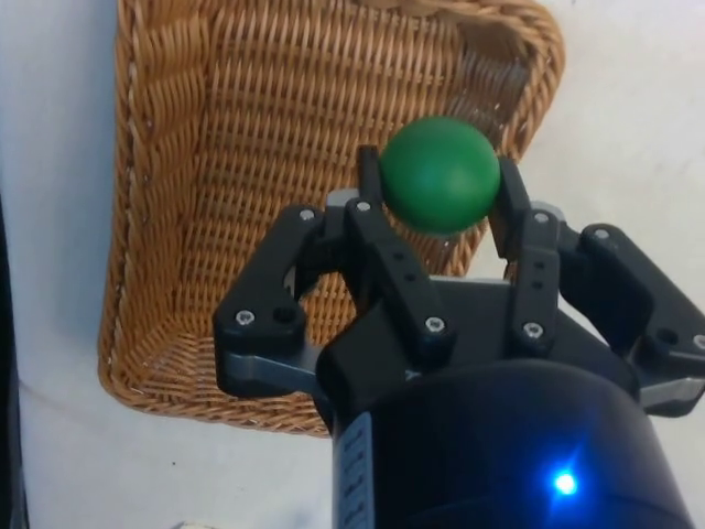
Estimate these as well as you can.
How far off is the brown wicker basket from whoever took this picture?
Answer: I'd estimate 36.1 cm.
